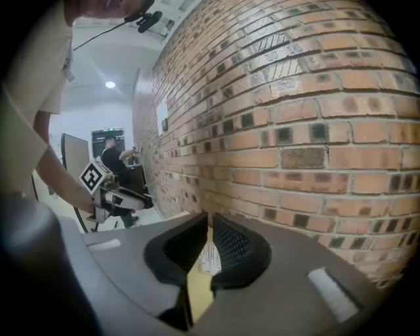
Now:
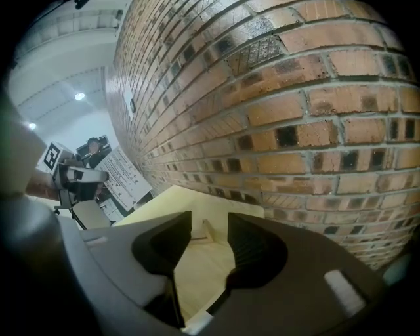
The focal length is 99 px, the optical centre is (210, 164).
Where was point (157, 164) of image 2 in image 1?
[174, 185]
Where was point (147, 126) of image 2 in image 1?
[176, 151]
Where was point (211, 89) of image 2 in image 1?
[258, 166]
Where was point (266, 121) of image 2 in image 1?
[291, 207]
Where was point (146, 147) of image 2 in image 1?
[167, 166]
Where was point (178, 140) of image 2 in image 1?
[208, 183]
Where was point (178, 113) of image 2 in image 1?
[218, 165]
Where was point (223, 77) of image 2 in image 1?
[272, 162]
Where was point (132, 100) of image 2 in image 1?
[167, 119]
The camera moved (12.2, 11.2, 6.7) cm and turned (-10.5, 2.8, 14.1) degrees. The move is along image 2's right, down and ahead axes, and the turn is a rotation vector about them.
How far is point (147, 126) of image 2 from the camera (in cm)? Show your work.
In image 1: (176, 151)
Lens distortion: too large to triangulate
Estimated depth ≈ 57.8 cm
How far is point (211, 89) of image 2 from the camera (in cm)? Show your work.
In image 1: (258, 166)
Lens distortion: too large to triangulate
Estimated depth ≈ 22.0 cm
